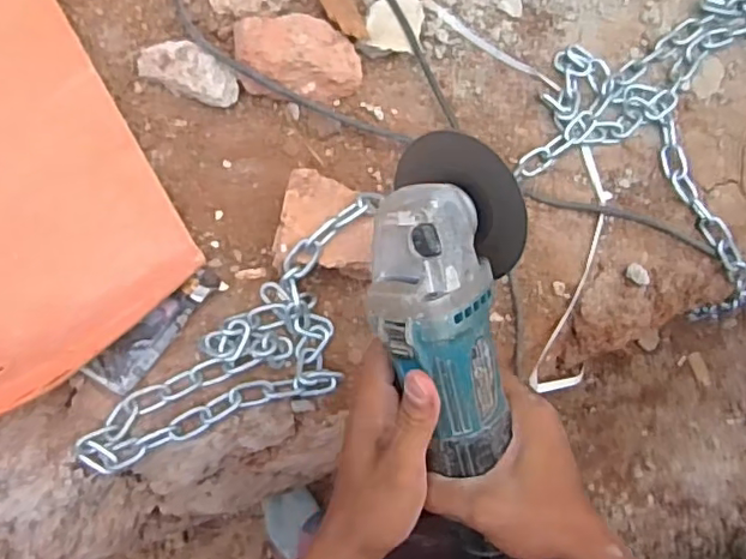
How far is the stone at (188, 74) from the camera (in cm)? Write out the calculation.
Opposite edges: (139, 51), (238, 99)
True span ≈ 9.8 cm
Span in the image = √((238 − 139)² + (99 − 51)²) = 110 px
Focal length ≈ 690 px
Depth = focal length × true span ÷ span in the image = 690 × 9.8 ÷ 110 = 61.5 cm
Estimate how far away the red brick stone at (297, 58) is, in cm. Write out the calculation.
Opposite edges: (236, 21), (362, 84)
True span ≈ 12.6 cm
Span in the image = √((362 − 236)² + (84 − 21)²) = 141 px
Depth = focal length × true span ÷ span in the image = 690 × 12.6 ÷ 141 = 61.7 cm
